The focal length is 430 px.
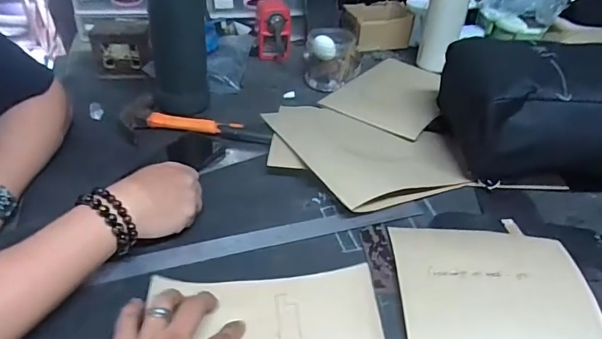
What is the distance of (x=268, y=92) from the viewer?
89.2 centimetres

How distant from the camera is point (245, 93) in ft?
2.91

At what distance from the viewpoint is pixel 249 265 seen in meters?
0.50

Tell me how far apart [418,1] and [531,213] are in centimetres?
65.5

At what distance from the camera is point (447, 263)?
49.2cm

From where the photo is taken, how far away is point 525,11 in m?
1.01

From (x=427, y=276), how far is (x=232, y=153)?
0.36 m

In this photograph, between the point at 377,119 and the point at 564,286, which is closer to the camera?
the point at 564,286

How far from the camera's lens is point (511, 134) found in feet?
1.93

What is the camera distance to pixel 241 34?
3.366 ft

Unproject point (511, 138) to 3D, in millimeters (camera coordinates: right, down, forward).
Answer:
(293, -42, 593)

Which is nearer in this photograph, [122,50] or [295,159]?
[295,159]

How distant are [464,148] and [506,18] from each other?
0.57m

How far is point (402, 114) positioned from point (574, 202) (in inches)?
12.16

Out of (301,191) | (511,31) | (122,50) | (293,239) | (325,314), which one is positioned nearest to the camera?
(325,314)

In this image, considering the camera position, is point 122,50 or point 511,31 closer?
point 122,50

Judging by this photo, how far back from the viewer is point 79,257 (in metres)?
0.43

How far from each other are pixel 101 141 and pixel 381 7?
2.482ft

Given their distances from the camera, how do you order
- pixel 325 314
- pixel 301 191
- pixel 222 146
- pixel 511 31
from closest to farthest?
pixel 325 314 → pixel 301 191 → pixel 222 146 → pixel 511 31

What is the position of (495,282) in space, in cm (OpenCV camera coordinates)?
(21.7, 12.6, 47.5)

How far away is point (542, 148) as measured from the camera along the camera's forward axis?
0.60 meters

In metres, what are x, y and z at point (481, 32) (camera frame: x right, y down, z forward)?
(0.450, -0.340, 1.065)

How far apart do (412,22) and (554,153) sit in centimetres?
55.5
